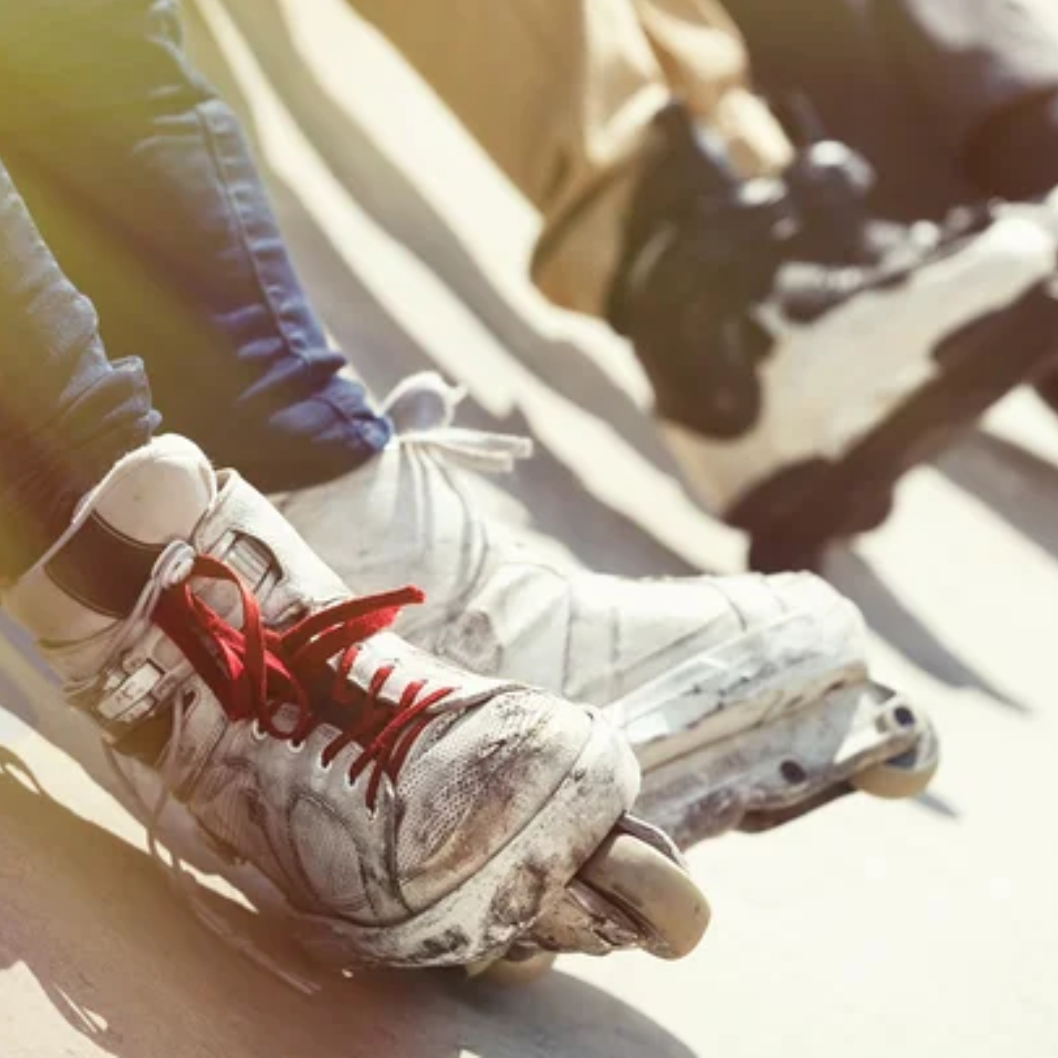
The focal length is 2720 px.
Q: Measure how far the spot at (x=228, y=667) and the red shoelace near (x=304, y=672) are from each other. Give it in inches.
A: 1.2 in
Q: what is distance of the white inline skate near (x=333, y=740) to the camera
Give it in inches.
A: 43.1 in
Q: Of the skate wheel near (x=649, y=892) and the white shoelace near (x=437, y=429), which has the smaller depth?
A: the skate wheel
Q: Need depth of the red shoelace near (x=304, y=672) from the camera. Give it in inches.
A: 43.6 in
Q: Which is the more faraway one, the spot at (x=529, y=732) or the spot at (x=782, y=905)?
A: the spot at (x=782, y=905)
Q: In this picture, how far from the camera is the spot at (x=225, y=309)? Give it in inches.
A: 48.0 in
